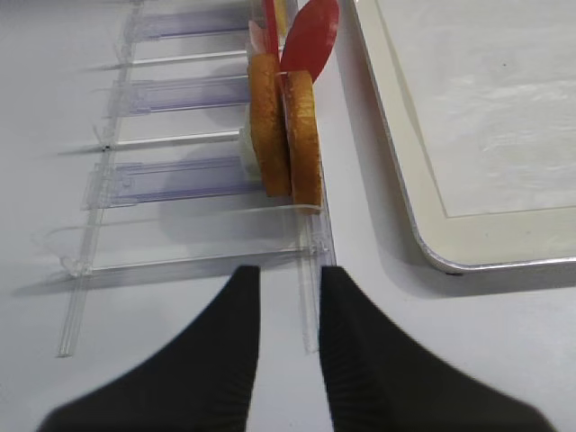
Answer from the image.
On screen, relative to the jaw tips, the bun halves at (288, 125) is higher.
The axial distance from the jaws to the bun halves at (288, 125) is 152 millimeters.
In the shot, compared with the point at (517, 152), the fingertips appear lower.
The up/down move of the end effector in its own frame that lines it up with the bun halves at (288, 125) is 14 millimeters up.
